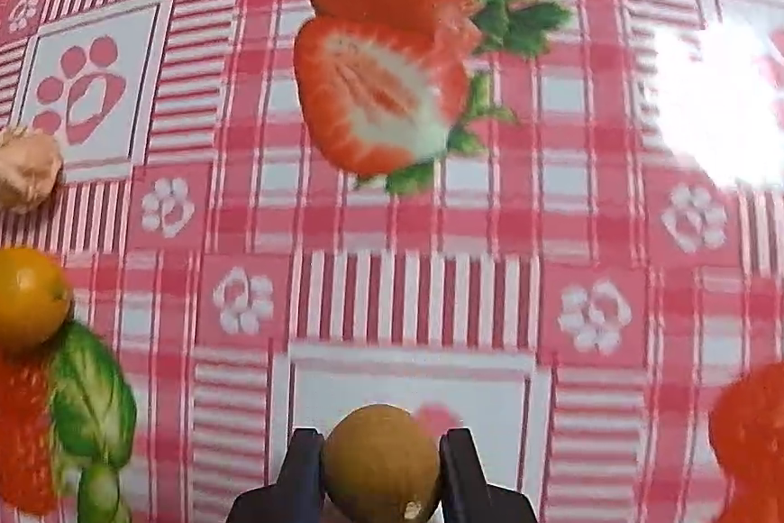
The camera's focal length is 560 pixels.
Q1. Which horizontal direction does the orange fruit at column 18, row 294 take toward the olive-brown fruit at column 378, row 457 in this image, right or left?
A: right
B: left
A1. A: right

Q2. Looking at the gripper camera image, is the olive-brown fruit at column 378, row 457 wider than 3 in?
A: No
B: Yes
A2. A: No

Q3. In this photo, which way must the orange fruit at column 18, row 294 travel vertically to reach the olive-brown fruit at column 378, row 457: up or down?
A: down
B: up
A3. A: down

